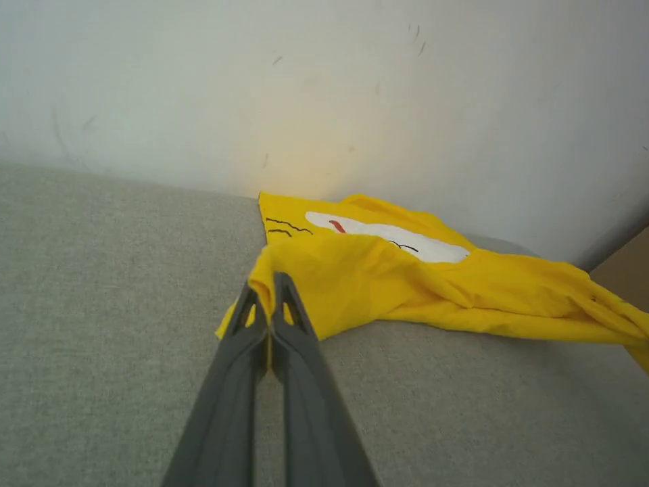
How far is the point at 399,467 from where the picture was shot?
194 mm

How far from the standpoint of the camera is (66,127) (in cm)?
35.4

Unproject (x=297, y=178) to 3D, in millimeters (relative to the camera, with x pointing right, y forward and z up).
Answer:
(-43, 522, 102)

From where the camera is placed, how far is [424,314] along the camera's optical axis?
29.5 cm

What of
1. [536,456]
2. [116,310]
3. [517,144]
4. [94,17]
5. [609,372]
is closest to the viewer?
[116,310]

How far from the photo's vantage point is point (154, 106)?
0.38m

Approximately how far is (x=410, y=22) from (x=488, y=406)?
1.374ft

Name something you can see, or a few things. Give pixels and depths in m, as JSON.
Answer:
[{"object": "pale wall", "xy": [283, 87], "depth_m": 0.415}]

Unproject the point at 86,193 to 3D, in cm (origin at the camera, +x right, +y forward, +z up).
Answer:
(-20.4, 26.1, 4.3)

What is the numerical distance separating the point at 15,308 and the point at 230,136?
331 mm

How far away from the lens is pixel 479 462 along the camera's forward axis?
22.2 cm

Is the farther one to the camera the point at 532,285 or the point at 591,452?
the point at 532,285

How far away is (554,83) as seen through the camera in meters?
0.56

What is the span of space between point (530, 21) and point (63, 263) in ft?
1.99

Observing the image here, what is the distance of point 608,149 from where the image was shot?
721 mm

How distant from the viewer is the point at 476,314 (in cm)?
31.3

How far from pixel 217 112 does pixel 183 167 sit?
0.09 meters

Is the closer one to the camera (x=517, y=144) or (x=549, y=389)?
(x=549, y=389)
